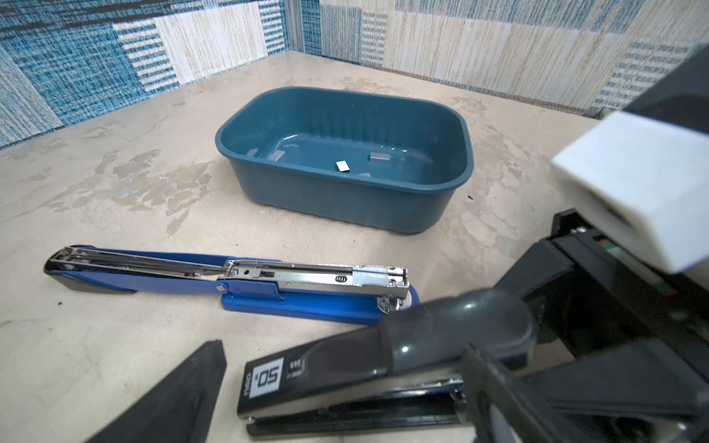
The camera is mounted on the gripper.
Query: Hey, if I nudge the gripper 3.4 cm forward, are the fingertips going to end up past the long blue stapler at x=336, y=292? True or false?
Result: False.
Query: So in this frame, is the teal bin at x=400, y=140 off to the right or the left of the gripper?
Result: Right.
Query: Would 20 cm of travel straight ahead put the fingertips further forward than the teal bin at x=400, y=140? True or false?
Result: False.
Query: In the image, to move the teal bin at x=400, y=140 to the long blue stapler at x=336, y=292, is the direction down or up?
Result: Down.
